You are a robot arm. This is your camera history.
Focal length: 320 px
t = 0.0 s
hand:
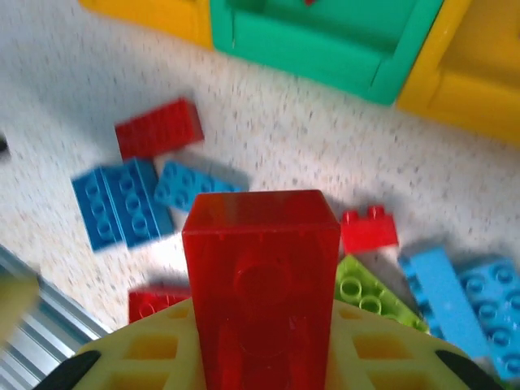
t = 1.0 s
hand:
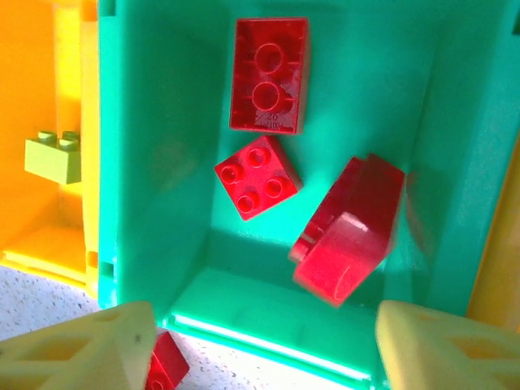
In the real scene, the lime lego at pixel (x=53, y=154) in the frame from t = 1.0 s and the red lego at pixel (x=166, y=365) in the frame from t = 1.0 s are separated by 14.9 cm, point to point.
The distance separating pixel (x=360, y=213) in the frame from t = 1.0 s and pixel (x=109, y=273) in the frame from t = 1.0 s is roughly 9.4 cm.
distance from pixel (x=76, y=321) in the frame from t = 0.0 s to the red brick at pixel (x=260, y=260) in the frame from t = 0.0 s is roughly 29.3 cm
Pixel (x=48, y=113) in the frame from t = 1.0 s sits 20.4 cm from the camera.
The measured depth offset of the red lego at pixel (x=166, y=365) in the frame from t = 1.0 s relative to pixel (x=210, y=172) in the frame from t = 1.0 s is 3.5 cm.
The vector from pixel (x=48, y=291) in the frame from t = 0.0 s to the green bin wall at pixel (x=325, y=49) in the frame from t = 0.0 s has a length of 31.1 cm.
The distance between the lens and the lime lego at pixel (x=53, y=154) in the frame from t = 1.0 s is 17.7 cm.
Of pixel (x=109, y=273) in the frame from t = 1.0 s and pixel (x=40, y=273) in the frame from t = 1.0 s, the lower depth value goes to pixel (x=109, y=273) in the frame from t = 1.0 s.
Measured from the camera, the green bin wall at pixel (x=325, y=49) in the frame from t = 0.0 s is 17.9 cm away.
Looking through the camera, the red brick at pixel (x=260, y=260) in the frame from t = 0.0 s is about 6.1 cm away.
